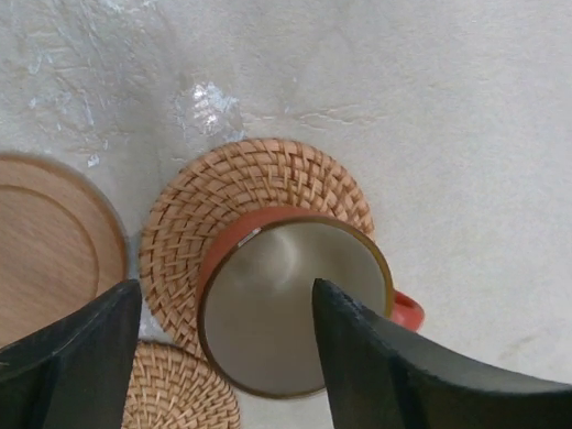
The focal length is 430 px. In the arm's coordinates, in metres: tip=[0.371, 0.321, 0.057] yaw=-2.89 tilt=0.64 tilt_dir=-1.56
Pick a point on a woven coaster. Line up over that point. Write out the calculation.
Woven coaster: at (241, 177)
Going straight down, the gripper lands at: (211, 256)
Error right in the picture ≈ 0.013 m
Error up in the picture ≈ 0.033 m
Picture right, in the arm's axes = (cos(yaw), sin(yaw)) = (cos(-2.89), sin(-2.89)) = (-0.969, -0.249)
Picture up, in the arm's axes = (-sin(yaw), cos(yaw)) = (0.249, -0.969)
Move = error right × picture right + error up × picture up = 0.013 × (-0.969, -0.249) + 0.033 × (0.249, -0.969) = (-0.004, -0.035) m
Goal = tip + move = (0.371, 0.321) + (-0.004, -0.035) = (0.367, 0.286) m
Length of the move = √((-0.004)² + (-0.035)²) = 0.035 m
Already lined up (within 0.02 m)? 0.035 ≥ 0.02, so no
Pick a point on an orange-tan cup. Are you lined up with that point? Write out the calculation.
Orange-tan cup: at (263, 262)
Going straight down, the gripper lands at: (211, 256)
Error right in the picture ≈ 0.019 m
Error up in the picture ≈ 0.000 m
Picture right, in the arm's axes = (cos(yaw), sin(yaw)) = (cos(-2.89), sin(-2.89)) = (-0.969, -0.249)
Picture up, in the arm's axes = (-sin(yaw), cos(yaw)) = (0.249, -0.969)
Move = error right × picture right + error up × picture up = 0.019 × (-0.969, -0.249) + 0.000 × (0.249, -0.969) = (-0.018, -0.005) m
Goal = tip + move = (0.371, 0.321) + (-0.018, -0.005) = (0.353, 0.316) m
Length of the move = √((-0.018)² + (-0.005)²) = 0.019 m
Lined up (within 0.02 m)? 0.019 < 0.02, so yes
